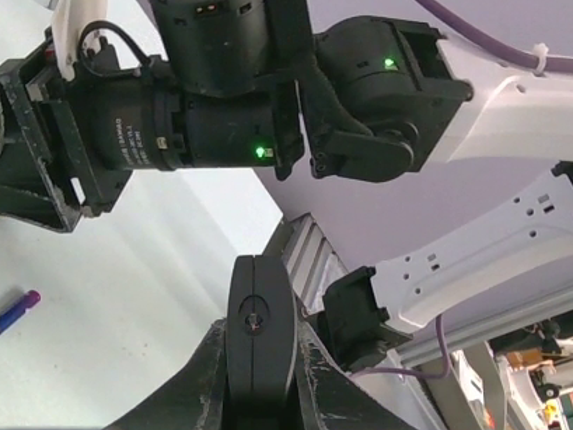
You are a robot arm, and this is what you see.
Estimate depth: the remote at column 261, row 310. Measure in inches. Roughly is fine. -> Around 4 in.
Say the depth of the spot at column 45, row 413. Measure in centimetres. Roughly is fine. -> Around 34 cm.
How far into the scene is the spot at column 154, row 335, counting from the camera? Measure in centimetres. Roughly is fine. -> Around 46 cm.
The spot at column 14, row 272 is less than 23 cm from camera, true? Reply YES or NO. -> NO.
